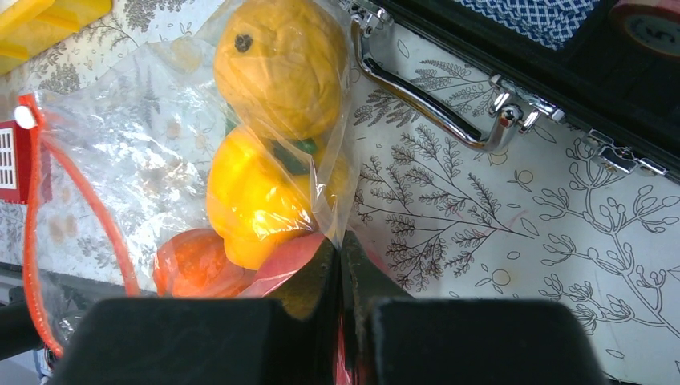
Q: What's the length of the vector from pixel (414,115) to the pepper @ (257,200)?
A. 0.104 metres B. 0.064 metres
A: A. 0.104 metres
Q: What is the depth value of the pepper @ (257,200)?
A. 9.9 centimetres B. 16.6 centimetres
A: B. 16.6 centimetres
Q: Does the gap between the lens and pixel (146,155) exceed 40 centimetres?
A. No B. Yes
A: A. No
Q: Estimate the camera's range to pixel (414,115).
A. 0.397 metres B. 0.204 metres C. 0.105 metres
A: B. 0.204 metres
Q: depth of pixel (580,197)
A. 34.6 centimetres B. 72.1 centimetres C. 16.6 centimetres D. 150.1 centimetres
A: C. 16.6 centimetres
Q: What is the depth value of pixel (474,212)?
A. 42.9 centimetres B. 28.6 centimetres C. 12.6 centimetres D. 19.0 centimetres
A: D. 19.0 centimetres
